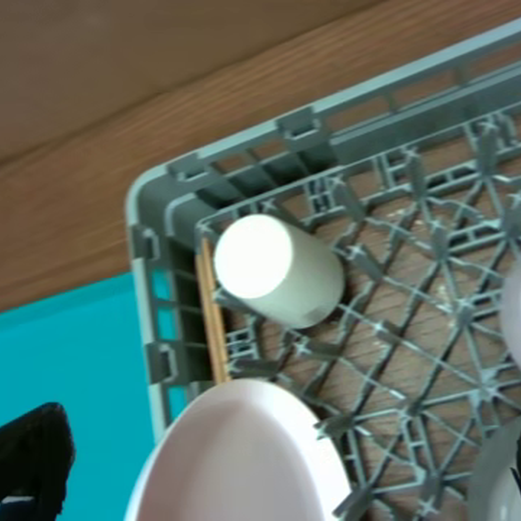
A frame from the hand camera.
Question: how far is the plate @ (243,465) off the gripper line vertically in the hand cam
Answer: Down 16.6 centimeters

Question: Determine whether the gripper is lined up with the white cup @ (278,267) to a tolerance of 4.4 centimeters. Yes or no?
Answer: No

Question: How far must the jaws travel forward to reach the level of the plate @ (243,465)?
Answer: 13.9 centimeters

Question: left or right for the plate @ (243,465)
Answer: Left

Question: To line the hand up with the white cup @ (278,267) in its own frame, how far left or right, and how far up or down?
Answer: Left 1.0 centimeters, then down 5.8 centimeters

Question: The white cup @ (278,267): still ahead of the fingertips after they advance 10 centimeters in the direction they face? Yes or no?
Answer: Yes

